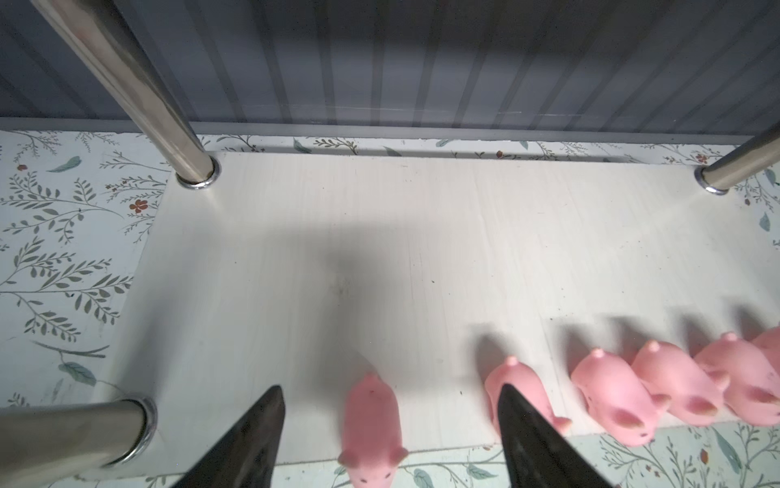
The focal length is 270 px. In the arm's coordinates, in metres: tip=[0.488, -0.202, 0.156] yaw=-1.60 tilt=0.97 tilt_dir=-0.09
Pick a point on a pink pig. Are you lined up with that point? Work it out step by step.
Pink pig: pixel (372, 456)
Where the gripper would land, going straight down: (379, 404)
Error right in the picture ≈ -0.002 m
Error up in the picture ≈ -0.020 m
Picture right, in the arm's axes = (cos(yaw), sin(yaw)) = (cos(-1.60), sin(-1.60)) = (-0.029, -1.000)
Picture up, in the arm's axes = (-sin(yaw), cos(yaw)) = (1.000, -0.029)
Move = error right · picture right + error up · picture up = -0.002 · (-0.029, -1.000) + (-0.020) · (1.000, -0.029) = (-0.020, 0.003) m
Goal = tip + move = (0.488, -0.202) + (-0.020, 0.003) = (0.468, -0.199) m
Distance to move = √((-0.020)² + 0.003²) = 0.02022 m
Lined up (within 0.02 m)? 0.02022 ≥ 0.02, so no
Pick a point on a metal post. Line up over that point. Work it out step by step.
Metal post: pixel (87, 22)
Where the gripper would land, going straight down: (379, 404)
Error right in the picture ≈ -0.133 m
Error up in the picture ≈ 0.136 m
Picture right, in the arm's axes = (cos(yaw), sin(yaw)) = (cos(-1.60), sin(-1.60)) = (-0.029, -1.000)
Picture up, in the arm's axes = (-sin(yaw), cos(yaw)) = (1.000, -0.029)
Move = error right · picture right + error up · picture up = -0.133 · (-0.029, -1.000) + 0.136 · (1.000, -0.029) = (0.140, 0.129) m
Goal = tip + move = (0.488, -0.202) + (0.140, 0.129) = (0.628, -0.073) m
Distance to move = √(0.140² + 0.129²) = 0.190 m
Already lined up (within 0.02 m)? 0.190 ≥ 0.02, so no
